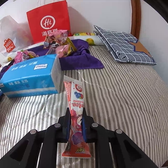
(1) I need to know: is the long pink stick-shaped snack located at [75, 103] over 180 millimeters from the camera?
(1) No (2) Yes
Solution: (1) No
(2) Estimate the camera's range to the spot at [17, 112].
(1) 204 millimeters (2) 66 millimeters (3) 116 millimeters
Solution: (3) 116 millimeters
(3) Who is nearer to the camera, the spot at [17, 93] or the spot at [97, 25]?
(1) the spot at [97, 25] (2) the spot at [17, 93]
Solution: (2) the spot at [17, 93]
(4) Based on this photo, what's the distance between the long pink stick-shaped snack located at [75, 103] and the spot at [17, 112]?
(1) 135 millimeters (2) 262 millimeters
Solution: (1) 135 millimeters
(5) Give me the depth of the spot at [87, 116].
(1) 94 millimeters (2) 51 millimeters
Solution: (1) 94 millimeters
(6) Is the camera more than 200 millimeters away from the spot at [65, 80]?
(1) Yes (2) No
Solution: (2) No
